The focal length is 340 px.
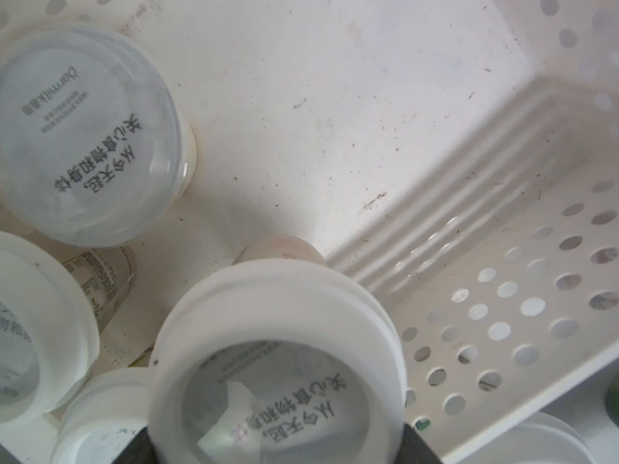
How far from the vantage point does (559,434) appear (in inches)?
5.39

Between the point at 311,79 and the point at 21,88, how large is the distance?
0.117m

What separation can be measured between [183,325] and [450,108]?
0.157 m

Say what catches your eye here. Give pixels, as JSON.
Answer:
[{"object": "held cup", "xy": [275, 368]}]

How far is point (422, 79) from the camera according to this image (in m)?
0.172

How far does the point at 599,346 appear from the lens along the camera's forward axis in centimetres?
11.4

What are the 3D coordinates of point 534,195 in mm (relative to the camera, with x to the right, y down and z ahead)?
(112, -17, 186)

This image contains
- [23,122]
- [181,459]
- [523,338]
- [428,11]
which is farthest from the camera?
[428,11]

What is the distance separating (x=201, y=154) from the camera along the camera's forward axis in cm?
17.3

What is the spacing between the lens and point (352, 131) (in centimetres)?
17.5

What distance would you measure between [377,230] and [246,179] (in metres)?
0.073

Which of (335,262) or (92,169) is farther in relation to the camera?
(335,262)

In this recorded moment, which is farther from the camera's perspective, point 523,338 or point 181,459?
point 523,338

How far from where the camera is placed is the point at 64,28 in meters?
0.110

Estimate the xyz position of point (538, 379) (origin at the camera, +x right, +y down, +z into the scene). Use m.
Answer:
(0.074, 0.045, 0.119)

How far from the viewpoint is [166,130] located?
0.383ft

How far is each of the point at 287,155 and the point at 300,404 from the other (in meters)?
0.121

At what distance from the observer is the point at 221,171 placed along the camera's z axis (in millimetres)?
175
